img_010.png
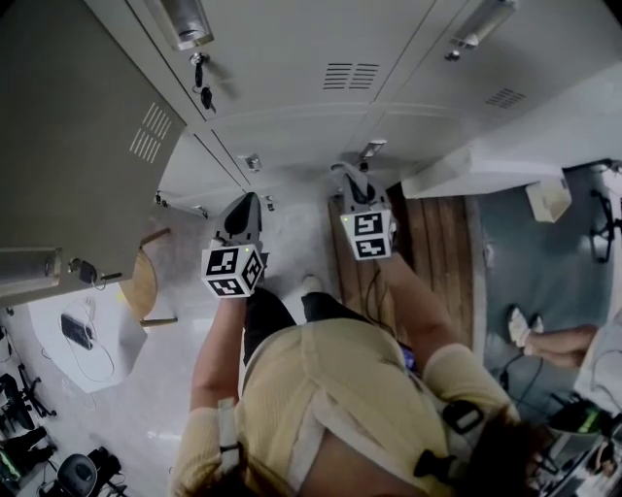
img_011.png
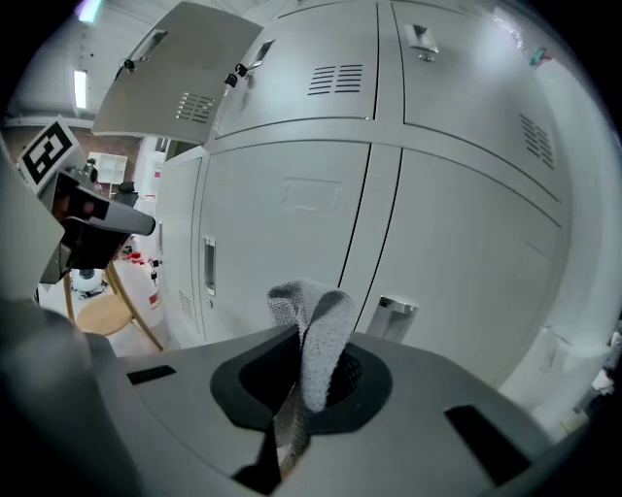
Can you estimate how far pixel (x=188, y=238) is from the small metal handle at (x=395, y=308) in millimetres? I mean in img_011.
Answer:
roughly 369 mm
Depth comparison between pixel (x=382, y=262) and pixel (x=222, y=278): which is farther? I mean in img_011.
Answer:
pixel (x=222, y=278)
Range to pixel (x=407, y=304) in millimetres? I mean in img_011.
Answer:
roughly 133 mm
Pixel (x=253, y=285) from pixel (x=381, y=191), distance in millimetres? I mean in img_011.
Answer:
roughly 197 mm
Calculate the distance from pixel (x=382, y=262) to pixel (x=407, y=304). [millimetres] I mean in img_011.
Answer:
roughly 53 mm
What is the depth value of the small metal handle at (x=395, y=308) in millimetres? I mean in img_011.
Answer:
roughly 137 mm
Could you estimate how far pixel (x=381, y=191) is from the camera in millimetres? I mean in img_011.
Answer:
roughly 129 mm
